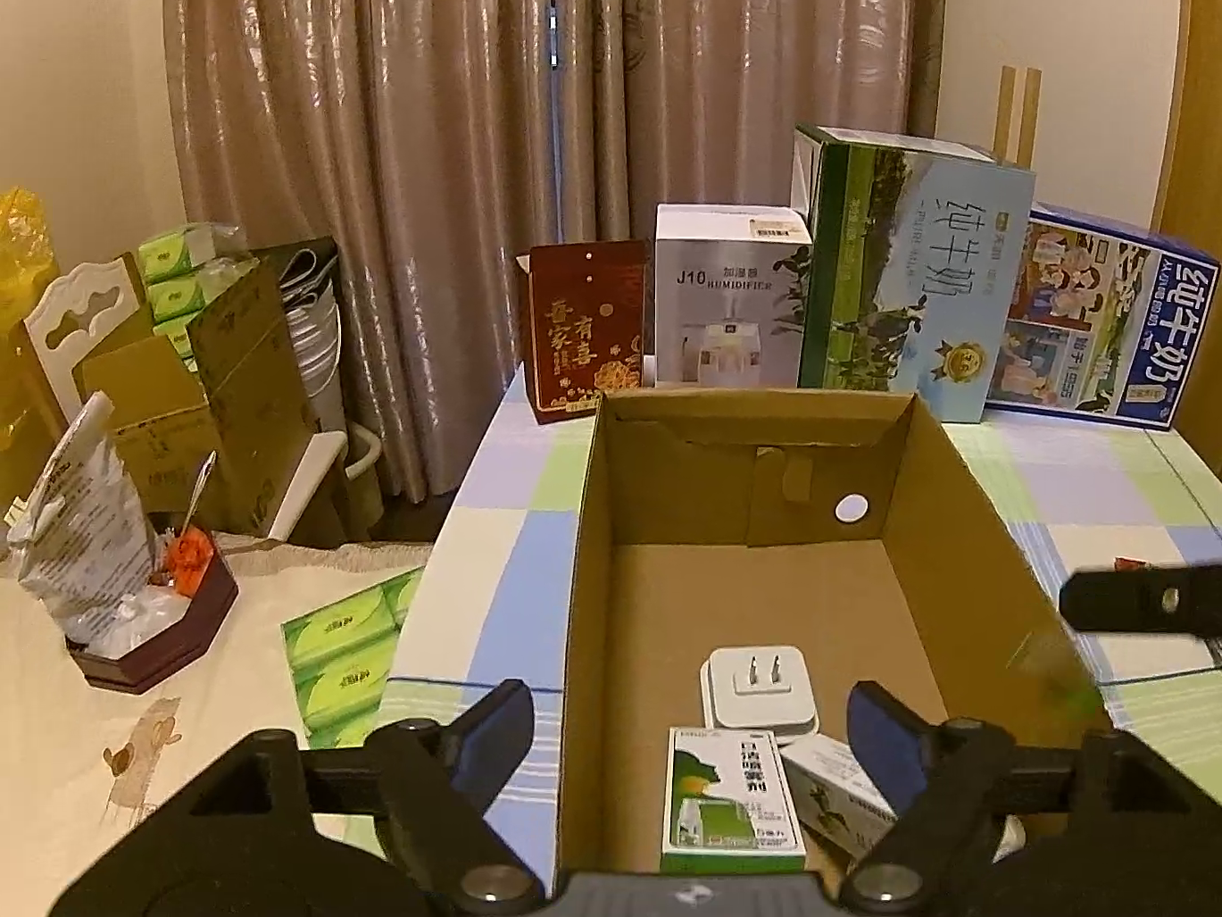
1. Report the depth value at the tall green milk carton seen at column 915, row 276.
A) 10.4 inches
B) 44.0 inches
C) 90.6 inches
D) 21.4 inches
D
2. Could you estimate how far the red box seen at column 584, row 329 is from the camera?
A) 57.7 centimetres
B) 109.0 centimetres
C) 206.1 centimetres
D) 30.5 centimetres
A
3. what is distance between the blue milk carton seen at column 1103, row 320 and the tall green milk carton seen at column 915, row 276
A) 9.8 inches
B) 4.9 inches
A
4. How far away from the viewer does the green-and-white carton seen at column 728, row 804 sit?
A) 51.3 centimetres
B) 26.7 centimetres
B
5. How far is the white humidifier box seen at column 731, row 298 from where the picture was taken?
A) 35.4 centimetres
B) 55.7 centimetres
B
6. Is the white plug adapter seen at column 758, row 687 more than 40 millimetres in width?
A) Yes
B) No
A
